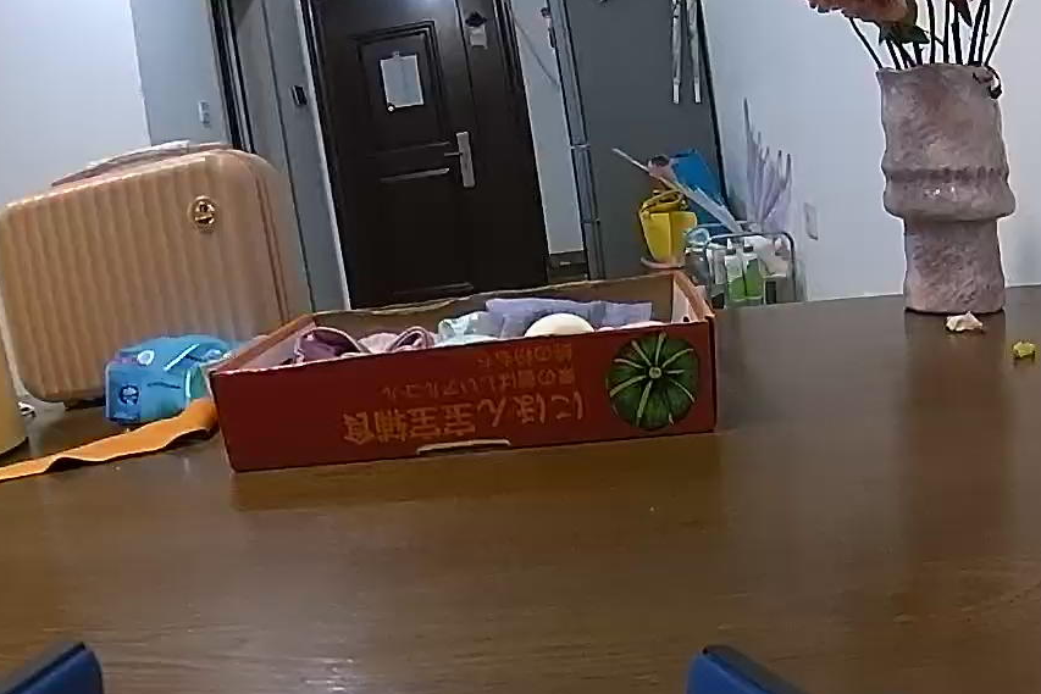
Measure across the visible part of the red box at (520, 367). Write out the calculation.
Physical size ~ 32.2 cm
Edge pixels: (214, 396), (714, 349)
Size in pixels = sqrt((714 - 214)**2 + (396 - 349)**2) = 502 px
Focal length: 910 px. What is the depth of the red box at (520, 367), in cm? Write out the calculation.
Distance from the camera = focal length * physical size / size in pixels = 910 * 32.2 / 502 = 58.4 cm
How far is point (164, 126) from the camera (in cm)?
312.5
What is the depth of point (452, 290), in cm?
518.0
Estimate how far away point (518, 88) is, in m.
4.803
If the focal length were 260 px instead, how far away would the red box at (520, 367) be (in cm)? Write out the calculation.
Distance from the camera = focal length * physical size / size in pixels = 260 * 32.2 / 502 = 16.7 cm
